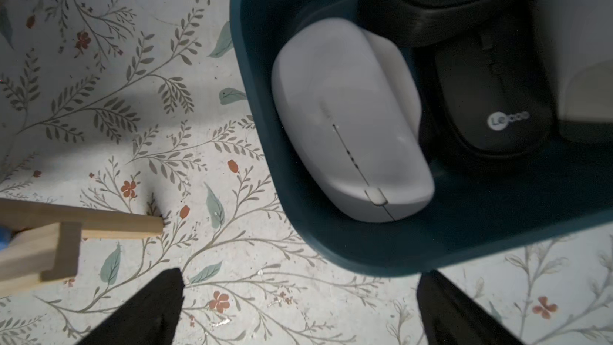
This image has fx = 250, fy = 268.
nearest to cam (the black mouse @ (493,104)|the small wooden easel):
small wooden easel
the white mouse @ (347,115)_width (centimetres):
6.9
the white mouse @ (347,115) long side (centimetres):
10.6
